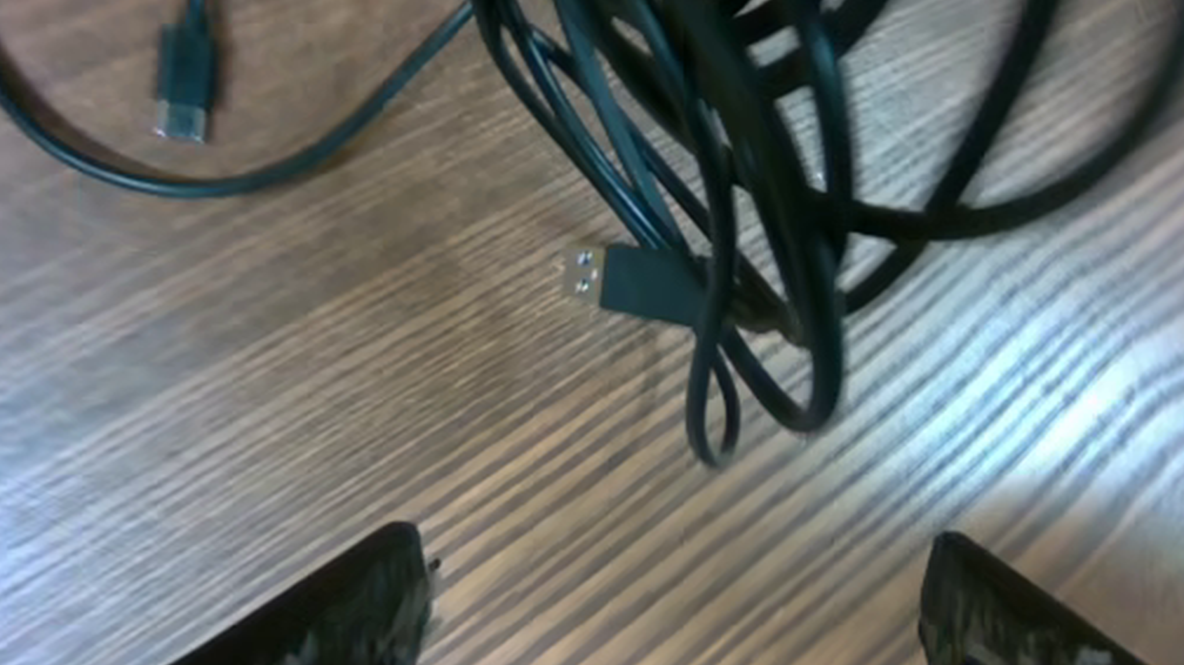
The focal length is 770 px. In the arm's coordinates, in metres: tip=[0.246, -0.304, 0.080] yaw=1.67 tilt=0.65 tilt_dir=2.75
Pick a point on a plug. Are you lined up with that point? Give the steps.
Plug: pixel (184, 62)
Spot straight below the gripper: (550, 475)
Error right in the picture ≈ -0.081 m
Error up in the picture ≈ 0.089 m
Picture right, in the arm's axes = (cos(yaw), sin(yaw)) = (cos(1.67), sin(1.67)) = (-0.099, 0.995)
Picture up, in the arm's axes = (-sin(yaw), cos(yaw)) = (-0.995, -0.099)
Move = error right × picture right + error up × picture up = -0.081 × (-0.099, 0.995) + 0.089 × (-0.995, -0.099) = (-0.081, -0.089) m
Goal = tip + move = (0.246, -0.304) + (-0.081, -0.089) = (0.165, -0.393) m
Length of the move = √((-0.081)² + (-0.089)²) = 0.120 m
Lined up (within 0.02 m)? 0.120 ≥ 0.02, so no
